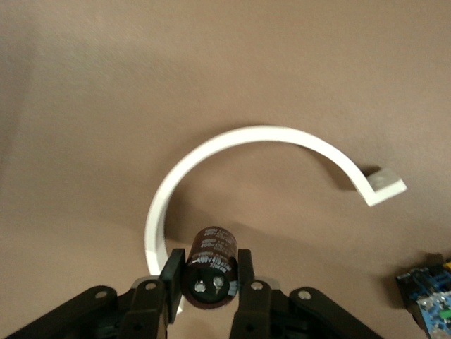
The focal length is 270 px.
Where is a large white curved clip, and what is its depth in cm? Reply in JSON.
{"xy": [261, 138], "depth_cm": 16.9}
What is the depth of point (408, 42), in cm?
17.2
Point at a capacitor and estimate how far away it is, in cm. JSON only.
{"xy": [211, 263], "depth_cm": 14.1}
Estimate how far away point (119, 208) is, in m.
0.203
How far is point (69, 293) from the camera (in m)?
0.221
